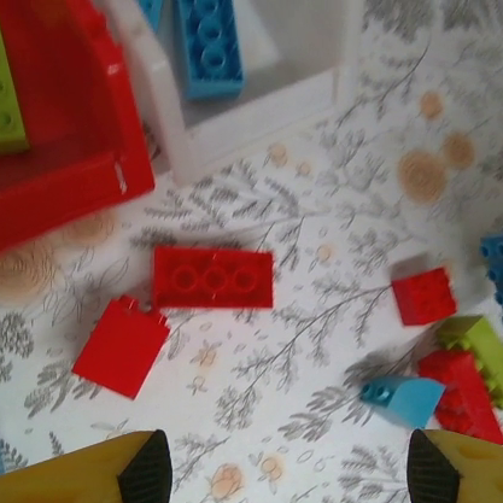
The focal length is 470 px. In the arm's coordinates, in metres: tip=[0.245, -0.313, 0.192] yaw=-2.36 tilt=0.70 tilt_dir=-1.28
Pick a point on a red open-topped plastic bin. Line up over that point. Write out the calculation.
Red open-topped plastic bin: pixel (36, 200)
Where the gripper would land: (169, 390)
Gap right in the image ≈ -0.065 m
Gap up in the image ≈ 0.087 m
Image right, in the arm's axes = (cos(yaw), sin(yaw)) = (cos(-2.36), sin(-2.36)) = (-0.710, -0.704)
Image up, in the arm's axes = (-sin(yaw), cos(yaw)) = (0.704, -0.710)
Move = gap right * image right + gap up * image up = -0.065 * (-0.710, -0.704) + 0.087 * (0.704, -0.710) = (0.107, -0.016) m
Target = tip + move = (0.245, -0.313) + (0.107, -0.016) = (0.352, -0.329) m
Length of the move = sqrt(0.107^2 + (-0.016)^2) = 0.108 m
Already lined up (within 0.02 m)? 0.108 >= 0.02, so no
